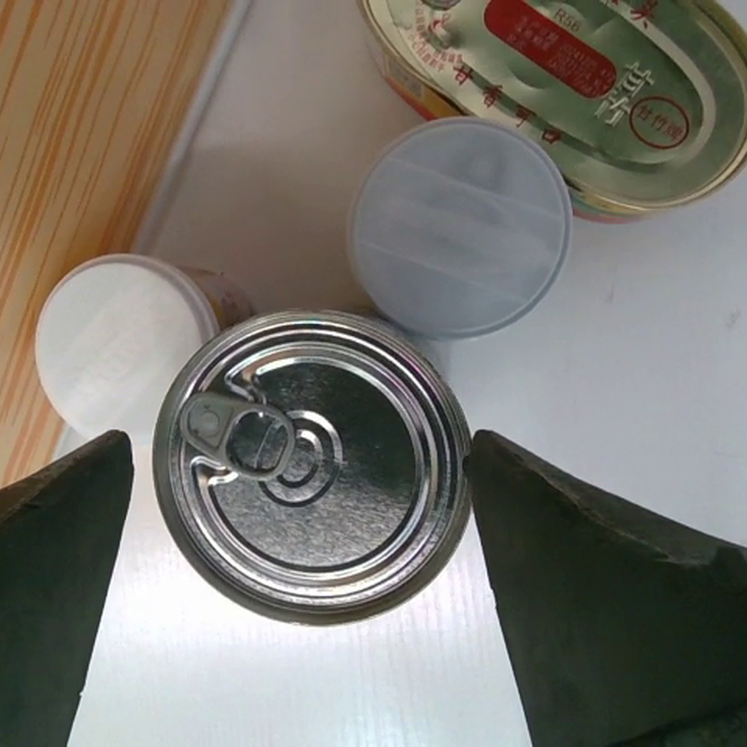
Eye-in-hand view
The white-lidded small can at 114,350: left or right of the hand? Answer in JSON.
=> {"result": "left"}
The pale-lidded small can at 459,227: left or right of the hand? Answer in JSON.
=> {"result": "right"}
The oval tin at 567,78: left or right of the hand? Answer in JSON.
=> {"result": "right"}
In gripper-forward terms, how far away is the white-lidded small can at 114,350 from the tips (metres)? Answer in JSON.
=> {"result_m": 0.054}
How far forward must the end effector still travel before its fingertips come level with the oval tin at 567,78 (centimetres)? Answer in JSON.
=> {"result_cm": 12.2}
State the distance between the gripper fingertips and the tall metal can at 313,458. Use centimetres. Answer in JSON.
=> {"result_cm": 1.7}
